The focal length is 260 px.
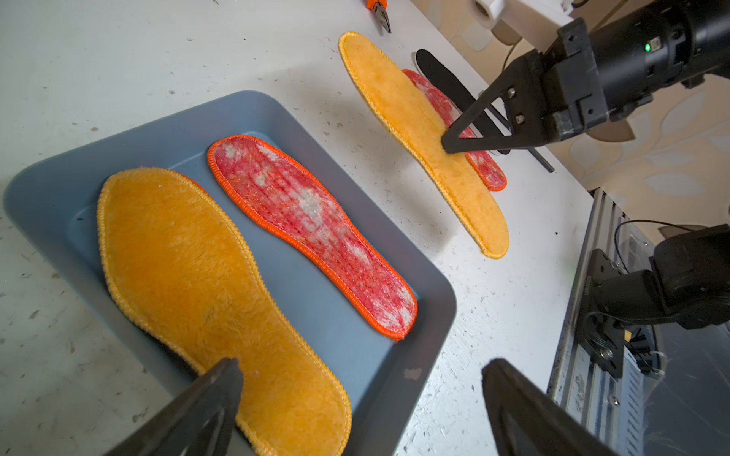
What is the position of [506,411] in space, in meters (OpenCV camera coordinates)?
(0.045, 0.055, 0.081)

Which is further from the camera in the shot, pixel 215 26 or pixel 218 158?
pixel 215 26

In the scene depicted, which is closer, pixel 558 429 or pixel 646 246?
pixel 558 429

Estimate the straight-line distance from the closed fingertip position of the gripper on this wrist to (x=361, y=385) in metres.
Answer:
0.13

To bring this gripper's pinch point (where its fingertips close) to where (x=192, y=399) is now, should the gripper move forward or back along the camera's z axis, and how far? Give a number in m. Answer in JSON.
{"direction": "back", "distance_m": 0.024}

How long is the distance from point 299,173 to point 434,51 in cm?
43.1

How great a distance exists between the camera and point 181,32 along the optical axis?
27.8cm

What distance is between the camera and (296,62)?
0.33m

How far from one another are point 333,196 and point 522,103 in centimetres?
17.9

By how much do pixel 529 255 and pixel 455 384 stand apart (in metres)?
0.22

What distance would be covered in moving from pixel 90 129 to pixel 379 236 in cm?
25.3

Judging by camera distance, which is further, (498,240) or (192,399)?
(498,240)

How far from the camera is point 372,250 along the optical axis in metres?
0.25

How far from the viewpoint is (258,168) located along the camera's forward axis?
23.5 cm

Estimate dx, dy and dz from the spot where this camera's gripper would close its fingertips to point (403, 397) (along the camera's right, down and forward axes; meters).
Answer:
(0.029, 0.068, 0.092)

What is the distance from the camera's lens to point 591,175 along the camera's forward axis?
567mm

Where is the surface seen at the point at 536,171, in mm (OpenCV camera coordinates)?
(320, -95, 470)

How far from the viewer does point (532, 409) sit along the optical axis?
0.07 m

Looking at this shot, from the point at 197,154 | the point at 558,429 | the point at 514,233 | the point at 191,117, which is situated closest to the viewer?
the point at 558,429

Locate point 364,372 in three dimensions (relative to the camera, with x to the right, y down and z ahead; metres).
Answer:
(0.001, 0.113, 0.210)

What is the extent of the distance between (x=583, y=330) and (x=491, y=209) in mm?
220

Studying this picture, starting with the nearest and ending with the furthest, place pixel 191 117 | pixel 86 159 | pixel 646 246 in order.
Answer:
pixel 86 159 < pixel 191 117 < pixel 646 246

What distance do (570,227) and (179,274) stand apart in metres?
0.55

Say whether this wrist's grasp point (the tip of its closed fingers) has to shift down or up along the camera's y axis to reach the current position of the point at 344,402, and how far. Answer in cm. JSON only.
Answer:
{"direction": "down", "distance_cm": 6.8}

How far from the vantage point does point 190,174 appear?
21.8 cm

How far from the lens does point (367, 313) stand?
222mm

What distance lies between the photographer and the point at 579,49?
16.9cm
